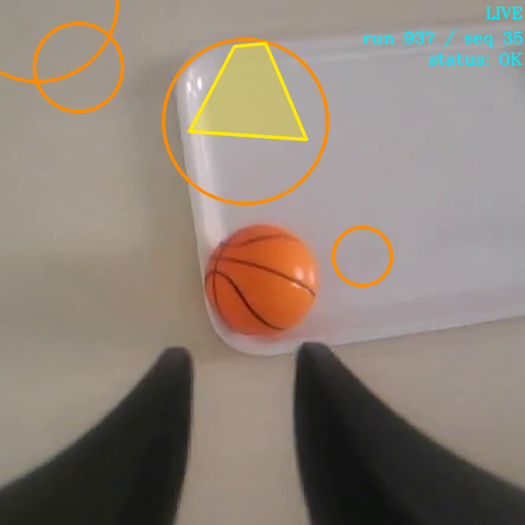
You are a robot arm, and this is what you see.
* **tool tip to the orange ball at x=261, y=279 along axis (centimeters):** 15.8
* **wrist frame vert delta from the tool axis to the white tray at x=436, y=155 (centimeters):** 0.3 up
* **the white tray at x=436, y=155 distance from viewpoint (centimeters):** 37.0
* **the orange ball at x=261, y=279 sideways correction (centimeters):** 0.7 to the right
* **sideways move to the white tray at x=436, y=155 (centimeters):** 12.0 to the right
